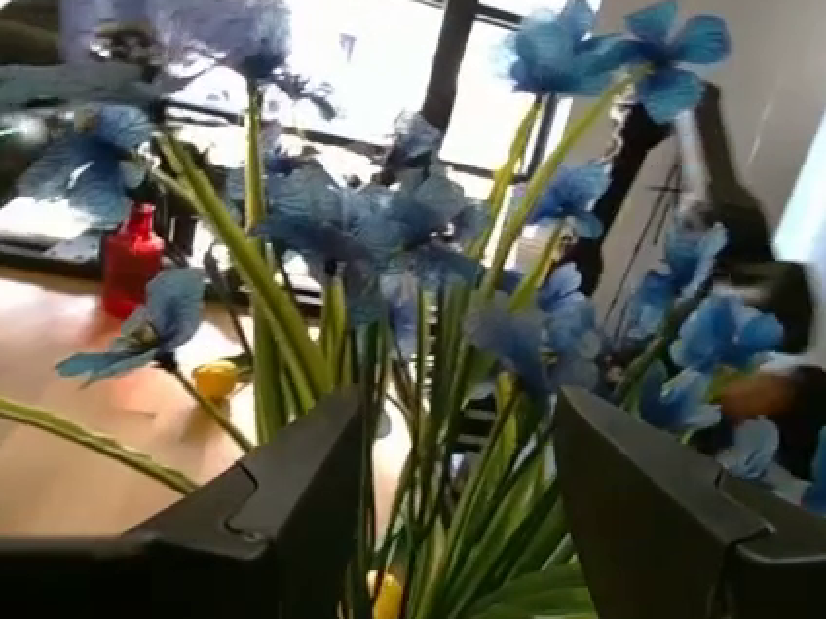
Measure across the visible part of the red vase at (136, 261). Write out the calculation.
Physical span ~ 6.3 cm
Edge pixels: (103, 260), (160, 262)
Span in the image = sqrt((160 - 103)**2 + (262 - 260)**2) = 57 px
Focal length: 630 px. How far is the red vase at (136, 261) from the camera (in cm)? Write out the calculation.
Distance from the camera = focal length * physical span / span in the image = 630 * 6.3 / 57 = 69.6 cm
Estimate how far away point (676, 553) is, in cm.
6.6
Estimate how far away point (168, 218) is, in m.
0.813
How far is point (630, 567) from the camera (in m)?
0.077
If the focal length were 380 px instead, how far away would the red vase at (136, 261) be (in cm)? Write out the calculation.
Distance from the camera = focal length * physical span / span in the image = 380 * 6.3 / 57 = 42.0 cm
